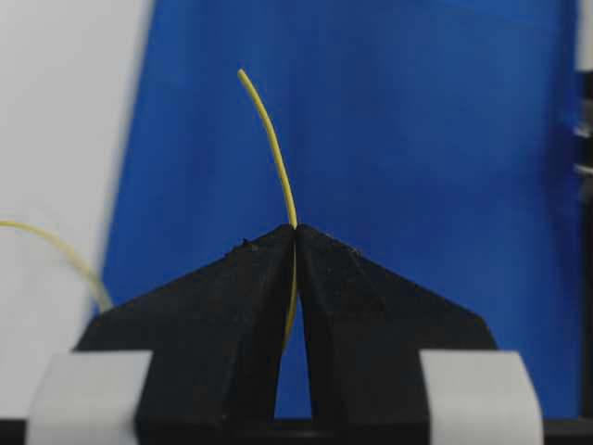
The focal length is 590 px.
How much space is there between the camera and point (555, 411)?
0.37 meters

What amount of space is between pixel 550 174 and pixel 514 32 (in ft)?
0.34

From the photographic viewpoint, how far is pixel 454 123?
0.39 metres

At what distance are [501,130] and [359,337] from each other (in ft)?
1.17

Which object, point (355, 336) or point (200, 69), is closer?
point (355, 336)

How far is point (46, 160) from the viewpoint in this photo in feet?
0.97

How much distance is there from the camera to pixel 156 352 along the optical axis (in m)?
0.07

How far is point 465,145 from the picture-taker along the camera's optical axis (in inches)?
15.17

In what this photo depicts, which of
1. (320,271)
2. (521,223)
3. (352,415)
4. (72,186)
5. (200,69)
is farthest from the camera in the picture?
(521,223)

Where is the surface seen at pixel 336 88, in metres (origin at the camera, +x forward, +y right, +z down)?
(0.365, 0.031, -0.081)

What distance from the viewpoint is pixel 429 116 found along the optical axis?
14.99 inches

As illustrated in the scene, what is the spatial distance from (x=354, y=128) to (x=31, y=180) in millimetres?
186

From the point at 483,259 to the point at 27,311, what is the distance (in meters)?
0.27

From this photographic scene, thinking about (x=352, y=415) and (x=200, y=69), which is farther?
(x=200, y=69)

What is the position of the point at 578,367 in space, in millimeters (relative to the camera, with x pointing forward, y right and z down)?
(385, 192, 98)

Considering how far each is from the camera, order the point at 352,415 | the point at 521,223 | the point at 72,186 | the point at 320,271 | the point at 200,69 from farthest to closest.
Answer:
the point at 521,223, the point at 200,69, the point at 72,186, the point at 320,271, the point at 352,415

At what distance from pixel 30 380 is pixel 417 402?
0.26 m

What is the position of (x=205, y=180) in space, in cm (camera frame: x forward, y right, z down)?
(33.1, -4.6, -2.2)

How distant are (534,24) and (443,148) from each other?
4.99 inches

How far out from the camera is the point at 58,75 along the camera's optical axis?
30.9 cm

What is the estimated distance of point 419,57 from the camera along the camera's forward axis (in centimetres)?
38.6

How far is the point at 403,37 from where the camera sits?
1.265ft

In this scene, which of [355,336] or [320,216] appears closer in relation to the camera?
[355,336]
